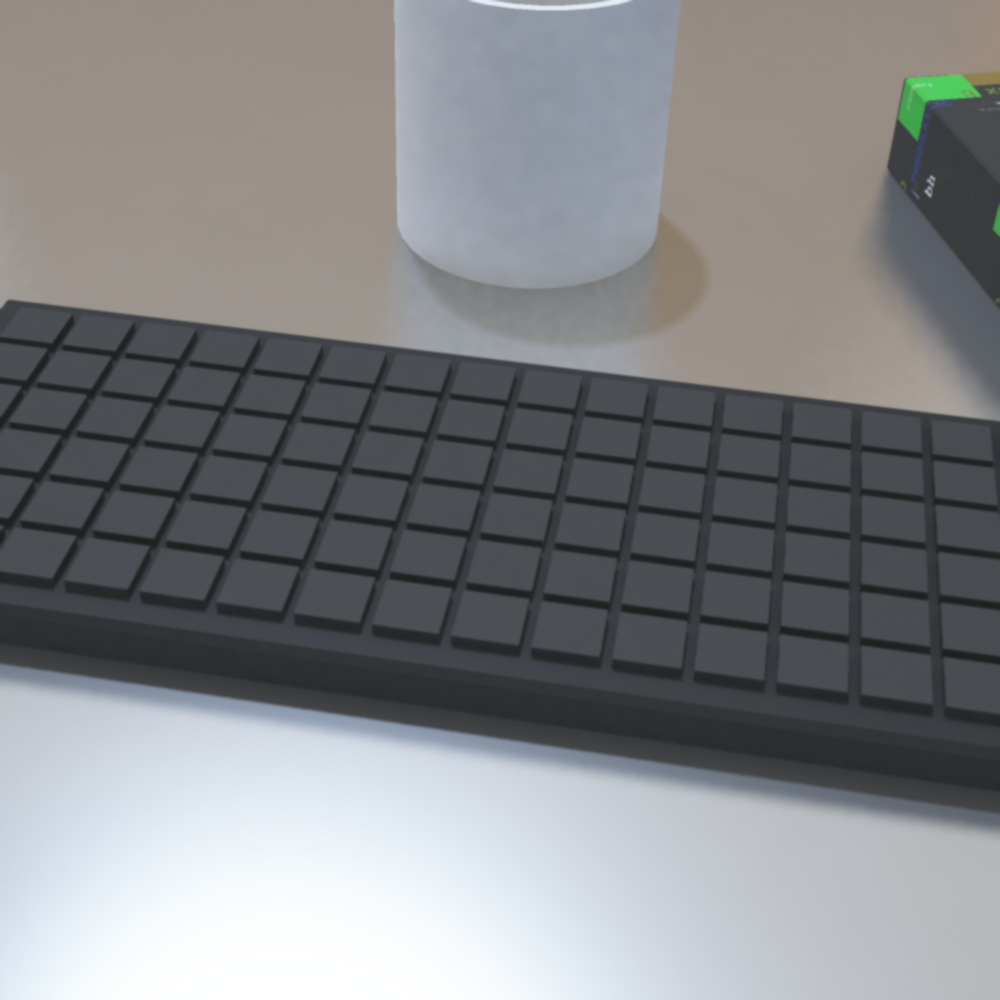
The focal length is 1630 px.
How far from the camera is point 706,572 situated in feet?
1.315

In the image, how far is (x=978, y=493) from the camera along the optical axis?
428 mm

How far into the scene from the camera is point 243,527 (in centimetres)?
41.4

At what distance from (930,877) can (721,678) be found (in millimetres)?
63

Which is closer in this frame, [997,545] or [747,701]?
[747,701]

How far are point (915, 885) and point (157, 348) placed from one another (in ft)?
0.839

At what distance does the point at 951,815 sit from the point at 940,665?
36 millimetres

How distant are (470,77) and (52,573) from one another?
0.656 feet

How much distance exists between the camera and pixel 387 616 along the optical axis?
386mm

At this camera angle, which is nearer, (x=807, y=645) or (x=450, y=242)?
(x=807, y=645)

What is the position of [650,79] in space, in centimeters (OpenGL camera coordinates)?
(4.6, 13.0, -50.3)

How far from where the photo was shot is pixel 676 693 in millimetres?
373

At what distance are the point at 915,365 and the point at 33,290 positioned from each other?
0.280 meters

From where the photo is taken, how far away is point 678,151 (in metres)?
0.608

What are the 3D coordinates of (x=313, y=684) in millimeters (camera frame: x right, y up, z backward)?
(-44, -44, -386)

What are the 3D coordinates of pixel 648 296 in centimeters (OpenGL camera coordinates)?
(4.8, 6.6, -53.0)

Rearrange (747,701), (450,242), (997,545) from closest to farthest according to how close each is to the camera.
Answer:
(747,701) < (997,545) < (450,242)

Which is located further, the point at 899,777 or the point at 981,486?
the point at 981,486

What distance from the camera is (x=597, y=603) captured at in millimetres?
393

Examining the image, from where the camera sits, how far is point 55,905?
1.116 feet

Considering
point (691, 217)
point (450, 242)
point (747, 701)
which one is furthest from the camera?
point (691, 217)

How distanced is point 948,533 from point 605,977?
0.154 metres

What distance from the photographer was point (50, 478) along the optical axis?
16.71 inches
